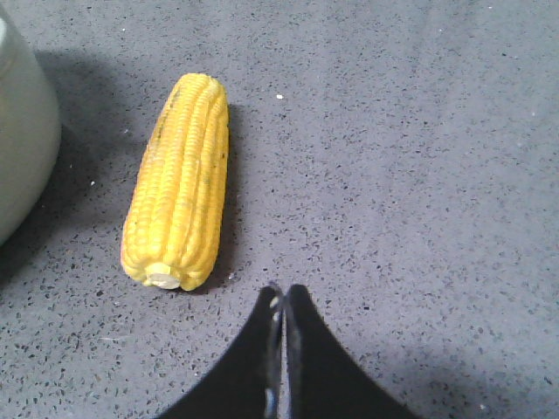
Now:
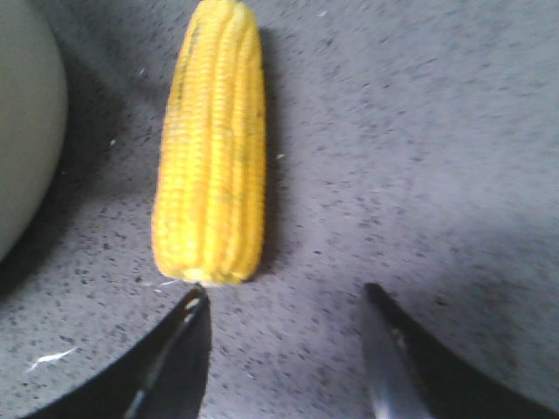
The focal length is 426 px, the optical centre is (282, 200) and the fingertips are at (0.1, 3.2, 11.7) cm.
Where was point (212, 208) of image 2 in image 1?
[178, 211]
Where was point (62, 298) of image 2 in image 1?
[23, 310]
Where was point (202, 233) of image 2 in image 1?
[167, 230]
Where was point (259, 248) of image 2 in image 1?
[214, 253]
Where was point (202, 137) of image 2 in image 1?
[175, 162]
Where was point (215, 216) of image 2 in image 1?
[179, 217]
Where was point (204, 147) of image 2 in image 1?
[176, 168]
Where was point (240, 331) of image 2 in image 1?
[190, 335]
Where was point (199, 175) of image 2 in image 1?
[169, 187]
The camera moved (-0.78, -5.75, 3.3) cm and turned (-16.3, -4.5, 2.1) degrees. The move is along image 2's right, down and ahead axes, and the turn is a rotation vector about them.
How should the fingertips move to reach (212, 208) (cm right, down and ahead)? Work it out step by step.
In image 1: (178, 211)
Lens distortion: small
Without the rotation = (178, 211) rotated by (16.3, 4.5, -2.1) degrees = (209, 91)
Disparity in y = 91 - 208 = -117 px
Pixels from centre = 91 - 200 = -109 px
Depth = (focal length * move down - pixels from centre * move ahead) / disparity = (426 * (-5.75) - (-109) * 3.3) / (-117) = (-2449.5 - (-359.7)) / (-117) = -2089.8 / (-117) = 17.9 cm
Right of the camera = (x - centre x) * depth / focal length = (212 - 282) * 17.9 / 426 = -2.9 cm
Down from the camera = (y - centre y) * depth / focal length = (208 - 200) * 17.9 / 426 = 0.3 cm
From the fingertips = (right, down, depth) - fingertips = (-2.9, 0.3, 17.9) - (0.1, 3.2, 11.7) = (-3.0, -2.9, 6.2) cm
Between the fingers? no
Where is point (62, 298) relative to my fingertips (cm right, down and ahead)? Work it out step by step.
In image 1: (23, 310)
Lens distortion: small
Without the rotation = (23, 310) rotated by (16.3, 4.5, -2.1) degrees = (76, 193)
Disparity in y = 193 - 298 = -105 px
Pixels from centre = 193 - 200 = -7 px
Depth = (focal length * move down - pixels from centre * move ahead) / disparity = (426 * (-5.75) - (-7) * 3.3) / (-105) = (-2449.5 - (-23.1)) / (-105) = -2426.4 / (-105) = 23.1 cm
Right of the camera ~ -11.8 cm
Down from the camera ~ 5.2 cm
From the fingertips = (right, down, depth) - fingertips = (-11.8, 5.2, 23.1) - (0.1, 3.2, 11.7) = (-11.9, 2.0, 11.4) cm
Between the fingers? no
